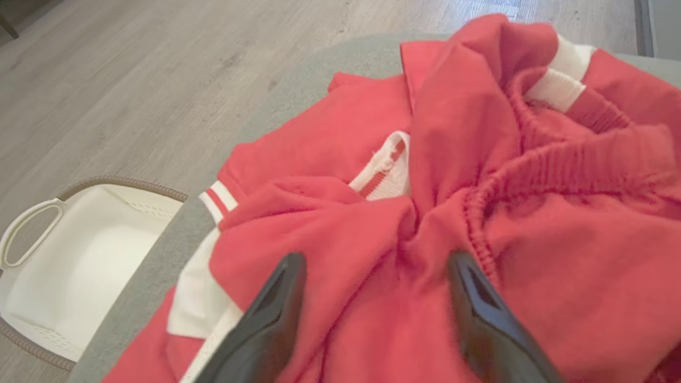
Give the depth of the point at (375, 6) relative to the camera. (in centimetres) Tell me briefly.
Approximately 114.2 cm.
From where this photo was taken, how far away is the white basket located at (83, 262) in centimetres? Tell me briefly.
The depth is 58.5 cm.
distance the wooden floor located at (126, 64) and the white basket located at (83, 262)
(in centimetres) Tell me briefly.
They're about 76.1 cm apart.
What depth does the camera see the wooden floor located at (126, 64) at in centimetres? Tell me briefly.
I'd estimate 113.6 cm.
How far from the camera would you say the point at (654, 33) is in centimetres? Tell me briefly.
That's 61.3 cm.
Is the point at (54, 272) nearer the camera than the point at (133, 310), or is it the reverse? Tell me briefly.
That would be the point at (133, 310).
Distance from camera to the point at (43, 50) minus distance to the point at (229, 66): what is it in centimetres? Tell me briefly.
My estimate is 21.3 cm.
